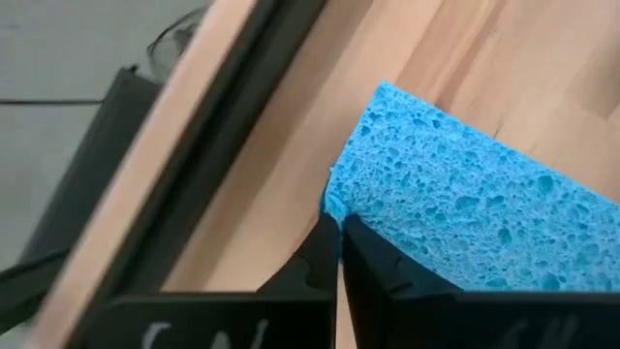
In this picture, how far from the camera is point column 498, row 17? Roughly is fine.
133 millimeters.
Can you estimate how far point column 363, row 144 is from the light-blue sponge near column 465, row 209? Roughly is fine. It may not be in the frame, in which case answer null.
38 millimeters.
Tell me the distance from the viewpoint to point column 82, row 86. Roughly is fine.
938 millimeters.
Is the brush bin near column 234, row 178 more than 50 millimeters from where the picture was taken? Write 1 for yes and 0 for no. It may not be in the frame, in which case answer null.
null
